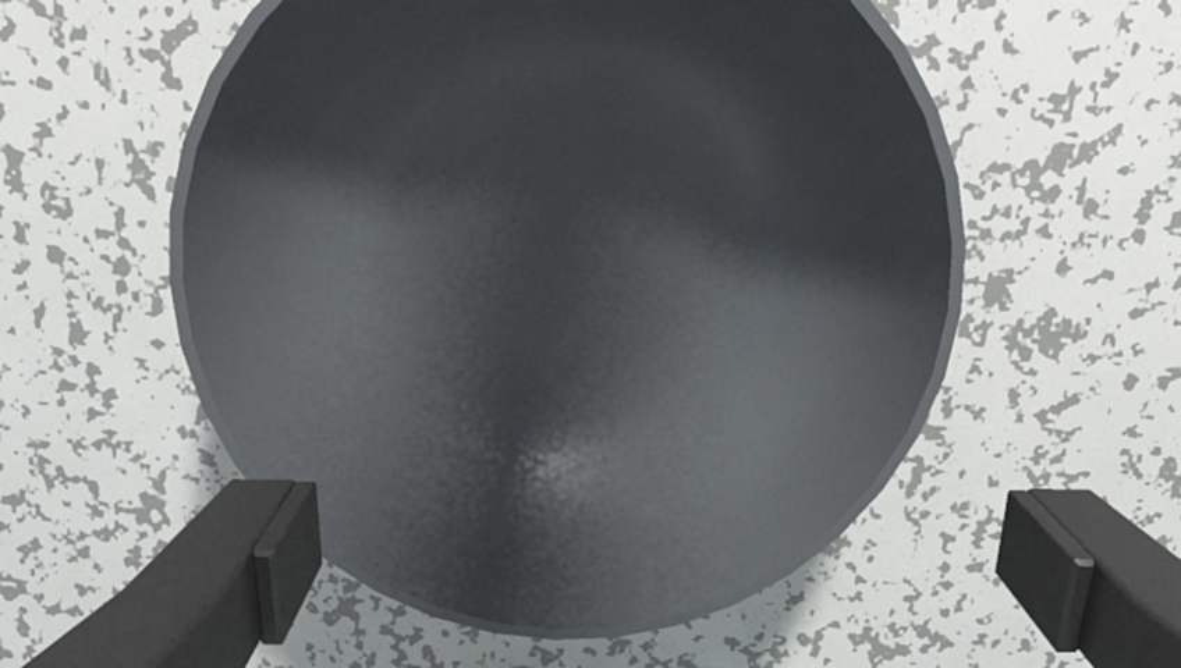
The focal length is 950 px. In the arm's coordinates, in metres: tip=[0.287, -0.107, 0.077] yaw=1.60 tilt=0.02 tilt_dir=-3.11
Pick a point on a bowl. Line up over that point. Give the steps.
Bowl: at (568, 291)
Where the gripper would land: (617, 259)
Offset right in the image ≈ -0.013 m
Offset up in the image ≈ -0.010 m
Image right, in the arm's axes = (cos(yaw), sin(yaw)) = (cos(1.60), sin(1.60)) = (-0.029, 1.000)
Image up, in the arm's axes = (-sin(yaw), cos(yaw)) = (-1.000, -0.029)
Move = offset right · image right + offset up · image up = -0.013 · (-0.029, 1.000) + (-0.010) · (-1.000, -0.029) = (0.010, -0.013) m
New position = tip + move = (0.287, -0.107) + (0.010, -0.013) = (0.297, -0.120) m
Length of the move = √(0.010² + (-0.013)²) = 0.016 m
Already lined up (within 0.02 m)? 0.016 < 0.02, so yes
